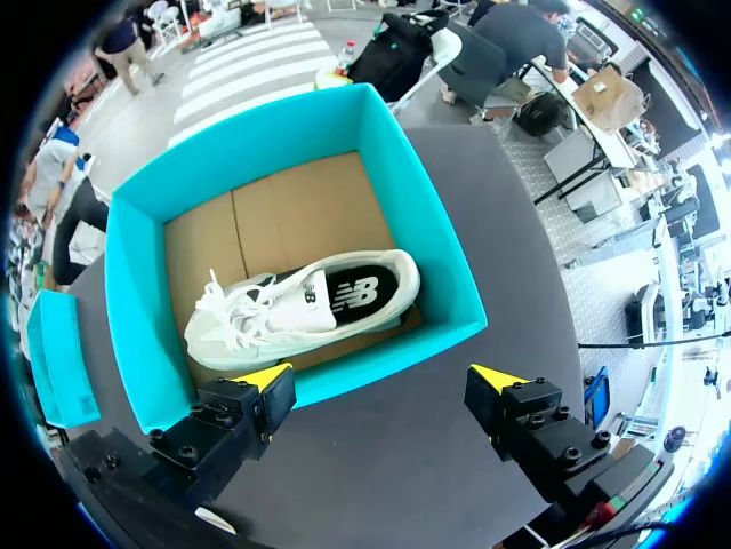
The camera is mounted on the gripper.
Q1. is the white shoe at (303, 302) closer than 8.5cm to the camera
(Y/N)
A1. N.

